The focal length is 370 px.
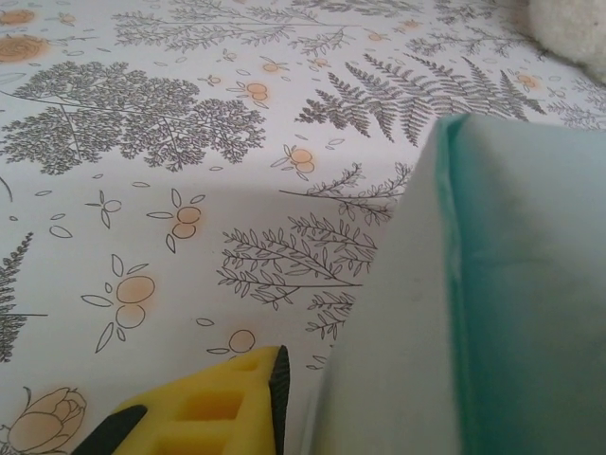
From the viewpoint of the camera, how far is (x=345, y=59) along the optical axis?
0.792 feet

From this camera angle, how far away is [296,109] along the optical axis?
0.668ft

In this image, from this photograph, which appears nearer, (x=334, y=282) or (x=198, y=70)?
(x=334, y=282)

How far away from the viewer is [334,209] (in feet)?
0.534

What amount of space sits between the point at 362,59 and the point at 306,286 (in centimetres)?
17.4

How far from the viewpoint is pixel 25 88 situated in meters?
0.191

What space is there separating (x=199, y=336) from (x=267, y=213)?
2.27 inches

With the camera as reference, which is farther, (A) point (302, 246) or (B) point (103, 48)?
(B) point (103, 48)

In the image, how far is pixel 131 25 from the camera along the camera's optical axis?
241 mm

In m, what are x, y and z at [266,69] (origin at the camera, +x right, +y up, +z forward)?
(-0.024, 0.096, 0.224)

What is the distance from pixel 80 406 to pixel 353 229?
113 mm

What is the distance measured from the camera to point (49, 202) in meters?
0.150

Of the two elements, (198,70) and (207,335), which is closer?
(207,335)

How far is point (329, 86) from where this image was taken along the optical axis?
0.220 m

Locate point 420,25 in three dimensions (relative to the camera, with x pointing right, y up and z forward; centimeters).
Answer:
(8.9, 15.8, 28.4)

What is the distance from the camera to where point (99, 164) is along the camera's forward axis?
0.165 metres

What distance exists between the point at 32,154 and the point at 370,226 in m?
0.155
